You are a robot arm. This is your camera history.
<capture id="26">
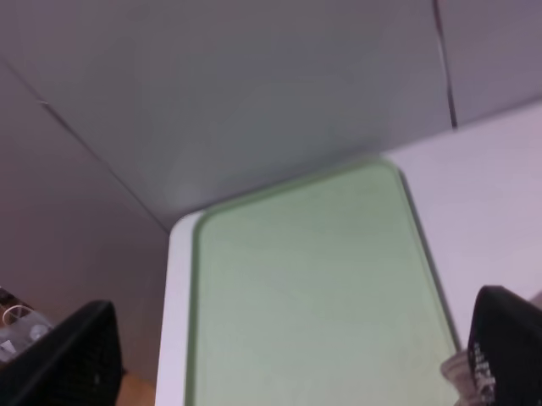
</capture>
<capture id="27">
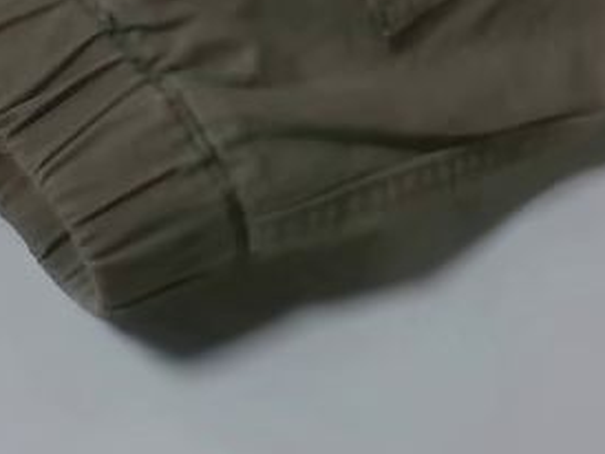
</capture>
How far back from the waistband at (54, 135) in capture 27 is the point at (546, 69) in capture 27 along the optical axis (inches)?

2.0 in.

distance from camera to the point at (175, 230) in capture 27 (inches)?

13.3 in.

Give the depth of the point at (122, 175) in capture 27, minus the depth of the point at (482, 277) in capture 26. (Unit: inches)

-5.5 in.

